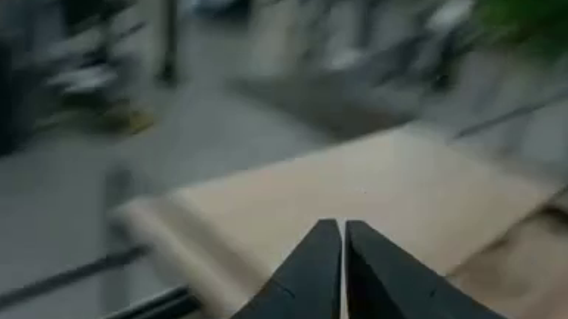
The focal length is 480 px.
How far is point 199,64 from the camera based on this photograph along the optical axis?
12.663 ft

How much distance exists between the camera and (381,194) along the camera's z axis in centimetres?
36.8

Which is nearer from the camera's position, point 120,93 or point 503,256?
point 503,256

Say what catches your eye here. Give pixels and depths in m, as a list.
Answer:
- shelf (399, 188): 0.378 m

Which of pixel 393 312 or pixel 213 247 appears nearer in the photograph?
pixel 393 312

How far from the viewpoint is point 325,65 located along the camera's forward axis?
12.857 feet

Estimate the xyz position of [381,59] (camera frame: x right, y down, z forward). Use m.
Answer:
(0.751, -0.766, 3.655)

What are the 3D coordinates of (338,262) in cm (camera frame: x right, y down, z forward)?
(0.9, 1.8, 8.2)

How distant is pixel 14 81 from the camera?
224.2cm

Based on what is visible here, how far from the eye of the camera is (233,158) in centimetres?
249.3

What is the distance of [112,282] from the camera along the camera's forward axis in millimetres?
1650

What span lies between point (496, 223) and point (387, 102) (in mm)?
3042

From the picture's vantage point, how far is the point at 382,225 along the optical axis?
33.0cm

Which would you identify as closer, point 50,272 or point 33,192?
point 50,272

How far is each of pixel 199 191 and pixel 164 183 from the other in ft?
6.44

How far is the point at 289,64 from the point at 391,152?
3605 mm

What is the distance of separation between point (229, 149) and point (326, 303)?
2.53m

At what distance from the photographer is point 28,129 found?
248.5 cm
